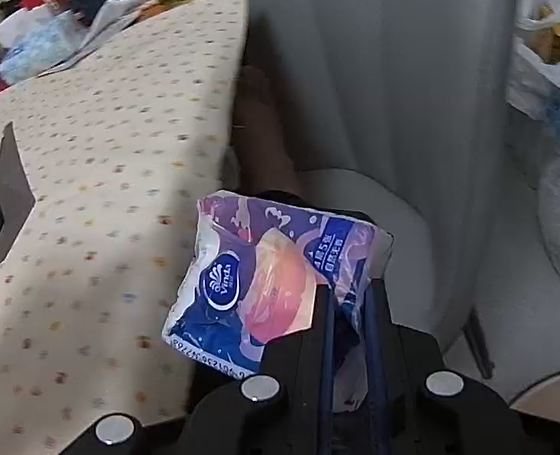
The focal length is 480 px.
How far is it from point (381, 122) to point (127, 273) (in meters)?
0.429

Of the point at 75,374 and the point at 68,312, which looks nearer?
the point at 75,374

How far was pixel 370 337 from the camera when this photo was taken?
9.7 cm

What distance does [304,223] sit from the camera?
0.443ft

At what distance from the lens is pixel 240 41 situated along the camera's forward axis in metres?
0.497

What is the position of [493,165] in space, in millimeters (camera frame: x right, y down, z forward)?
(171, -48, 352)

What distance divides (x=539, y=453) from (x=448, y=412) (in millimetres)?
17

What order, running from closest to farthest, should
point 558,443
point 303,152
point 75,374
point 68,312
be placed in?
point 558,443 < point 75,374 < point 68,312 < point 303,152

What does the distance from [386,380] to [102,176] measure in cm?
33.0

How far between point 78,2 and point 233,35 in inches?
15.54

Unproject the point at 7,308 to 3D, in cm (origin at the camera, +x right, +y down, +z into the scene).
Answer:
(-19.6, 6.2, 29.5)

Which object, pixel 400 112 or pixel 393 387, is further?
pixel 400 112

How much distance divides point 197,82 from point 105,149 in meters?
0.106

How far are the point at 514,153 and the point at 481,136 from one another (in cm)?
93.7

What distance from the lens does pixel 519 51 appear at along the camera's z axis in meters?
0.855

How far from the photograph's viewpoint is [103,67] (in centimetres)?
55.3

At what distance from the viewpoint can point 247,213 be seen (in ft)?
0.495

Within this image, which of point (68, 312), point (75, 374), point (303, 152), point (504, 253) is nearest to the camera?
point (75, 374)

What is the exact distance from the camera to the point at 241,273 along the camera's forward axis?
5.81 inches

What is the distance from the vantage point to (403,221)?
0.612 m

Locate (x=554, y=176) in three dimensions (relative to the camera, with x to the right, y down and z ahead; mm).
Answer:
(521, -89, 792)

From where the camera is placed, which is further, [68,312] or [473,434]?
[68,312]

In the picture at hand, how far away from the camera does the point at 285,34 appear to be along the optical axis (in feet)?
2.046
